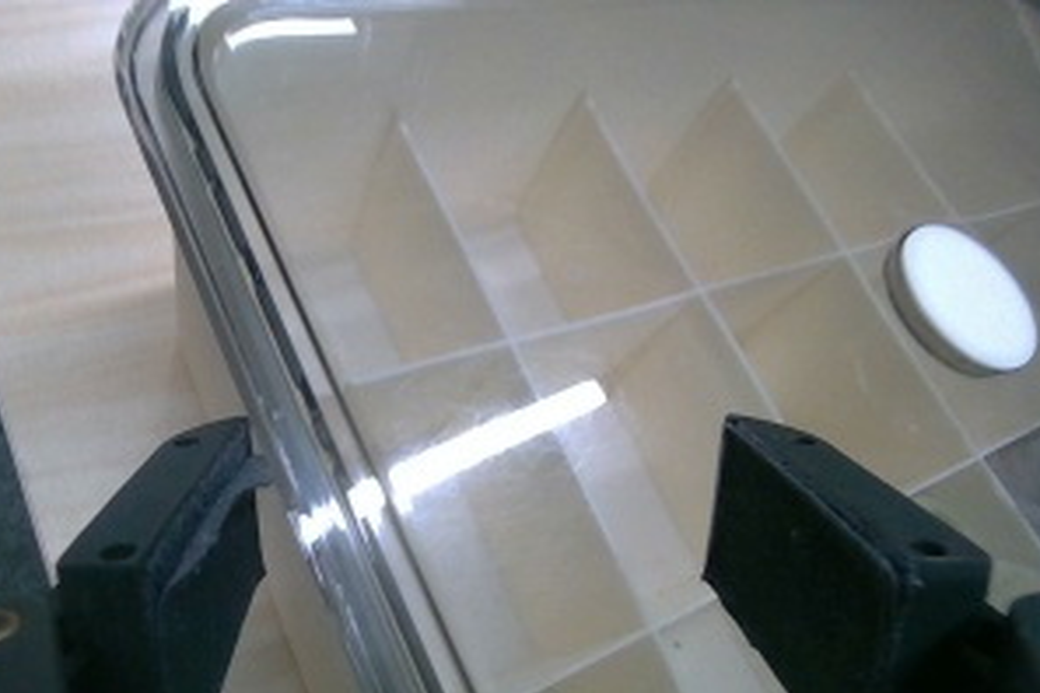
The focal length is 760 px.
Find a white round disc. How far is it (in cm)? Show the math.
Position in the image: (957, 292)
Opposite edges: (901, 243), (1020, 362)
Size in pixels = √((1020 − 901)² + (362 − 243)²) = 168 px
Real size ≈ 3.3 cm
Distance = focal length × real size ÷ size in pixels = 760 × 3.3 ÷ 168 = 14.9 cm
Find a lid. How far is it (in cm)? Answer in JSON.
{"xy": [544, 215], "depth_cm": 22.3}
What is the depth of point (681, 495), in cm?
20.7
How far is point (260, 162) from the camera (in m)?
0.17
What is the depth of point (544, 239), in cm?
22.6
